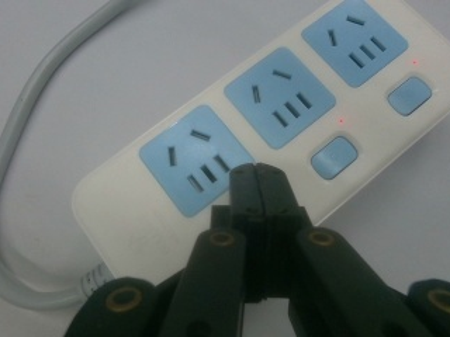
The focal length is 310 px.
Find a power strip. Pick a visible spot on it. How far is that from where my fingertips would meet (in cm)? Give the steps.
Where the fingertips would meet: pixel (251, 191), depth ≈ 11.2 cm
Power strip: pixel (328, 103), depth ≈ 12.2 cm
Forward = object depth − fingertip depth = 12.2 − 11.2 = 1.0 cm
Right of the fingertips ≈ 3.2 cm
Down from the fingertips ≈ -3.5 cm
Distance = √(forward² + right² + down²) = √(1.0² + 3.2² + (-3.5)²) = 4.8 cm
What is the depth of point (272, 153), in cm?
11.7
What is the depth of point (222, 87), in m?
0.12
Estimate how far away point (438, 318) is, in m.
0.05
